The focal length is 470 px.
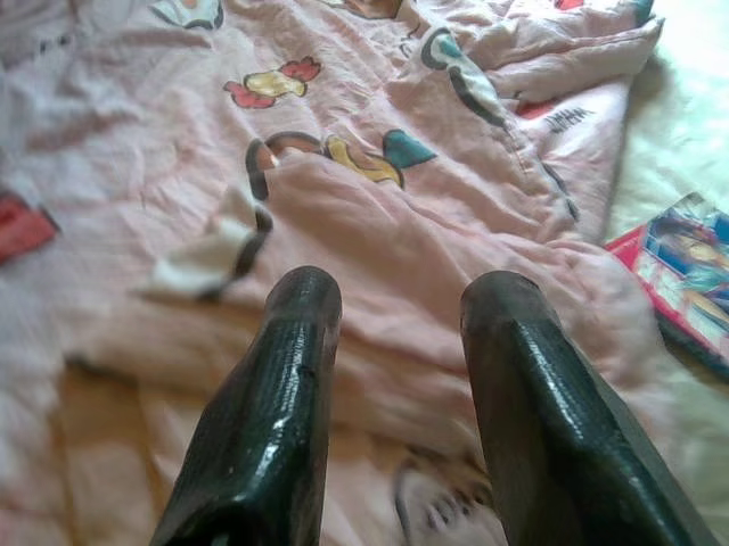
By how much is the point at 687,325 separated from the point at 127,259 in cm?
39.8

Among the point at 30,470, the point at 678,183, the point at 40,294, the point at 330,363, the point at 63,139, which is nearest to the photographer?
the point at 330,363

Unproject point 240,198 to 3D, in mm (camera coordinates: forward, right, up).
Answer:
(274, -74, 44)

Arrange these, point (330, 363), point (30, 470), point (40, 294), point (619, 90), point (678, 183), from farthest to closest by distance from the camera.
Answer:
point (619, 90) > point (678, 183) > point (40, 294) > point (30, 470) > point (330, 363)

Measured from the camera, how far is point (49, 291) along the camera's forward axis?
11.76 inches

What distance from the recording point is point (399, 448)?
0.746ft

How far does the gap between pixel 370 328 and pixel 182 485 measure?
0.586ft

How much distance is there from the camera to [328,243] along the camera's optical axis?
0.262 meters

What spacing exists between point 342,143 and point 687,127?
440 mm

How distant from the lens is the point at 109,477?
8.63 inches

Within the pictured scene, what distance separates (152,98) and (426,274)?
0.359 m

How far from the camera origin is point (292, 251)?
0.255 metres

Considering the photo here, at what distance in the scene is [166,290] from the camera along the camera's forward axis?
0.240 metres

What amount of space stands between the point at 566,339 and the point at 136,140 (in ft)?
1.424

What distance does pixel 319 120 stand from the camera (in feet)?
1.481

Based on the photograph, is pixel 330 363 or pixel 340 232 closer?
pixel 330 363

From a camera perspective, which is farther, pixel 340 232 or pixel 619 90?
pixel 619 90

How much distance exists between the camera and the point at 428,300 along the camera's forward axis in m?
0.252

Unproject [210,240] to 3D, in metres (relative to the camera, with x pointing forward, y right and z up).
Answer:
(0.257, -0.087, 0.018)

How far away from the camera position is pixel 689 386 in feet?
0.988

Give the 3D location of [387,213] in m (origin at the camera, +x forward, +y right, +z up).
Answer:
(0.270, 0.013, 0.035)

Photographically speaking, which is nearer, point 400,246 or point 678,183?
point 400,246

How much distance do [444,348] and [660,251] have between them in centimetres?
25.2
